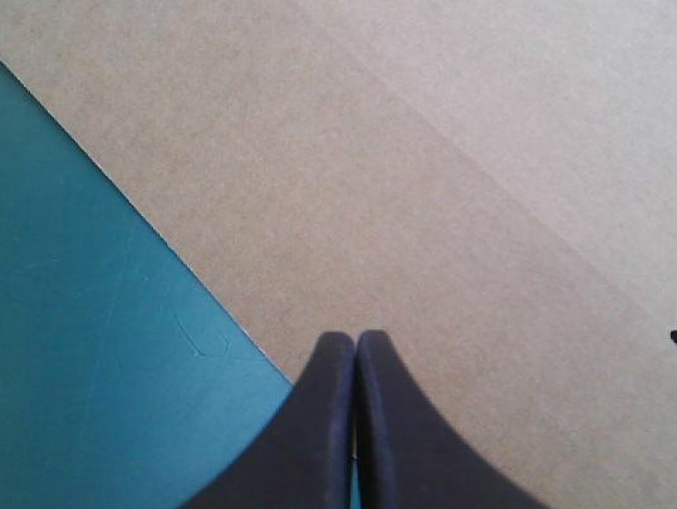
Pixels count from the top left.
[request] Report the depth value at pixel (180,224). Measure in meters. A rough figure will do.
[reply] The depth is 0.23 meters.
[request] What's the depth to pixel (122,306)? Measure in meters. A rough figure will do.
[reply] That's 0.22 meters.
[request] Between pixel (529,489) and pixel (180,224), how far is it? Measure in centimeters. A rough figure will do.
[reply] My estimate is 15 centimeters.
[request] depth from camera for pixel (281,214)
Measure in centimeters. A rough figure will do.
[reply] Somewhere near 23 centimeters.
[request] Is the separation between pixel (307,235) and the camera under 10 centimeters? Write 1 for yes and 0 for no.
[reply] 0
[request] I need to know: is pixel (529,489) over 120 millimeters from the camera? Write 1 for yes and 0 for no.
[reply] 1
